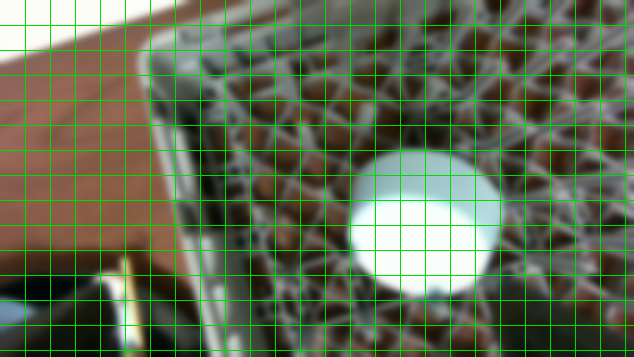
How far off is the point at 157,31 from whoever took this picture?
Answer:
15.9 in
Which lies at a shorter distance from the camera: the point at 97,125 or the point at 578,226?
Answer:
The point at 578,226
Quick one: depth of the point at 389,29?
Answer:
14.9 in
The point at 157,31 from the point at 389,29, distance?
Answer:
9.9 in
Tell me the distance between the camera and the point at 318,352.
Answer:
13.8 in
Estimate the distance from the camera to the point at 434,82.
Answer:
13.2 in
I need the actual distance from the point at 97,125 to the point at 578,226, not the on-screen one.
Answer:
19.1 in
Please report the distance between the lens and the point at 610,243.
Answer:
12.9 in
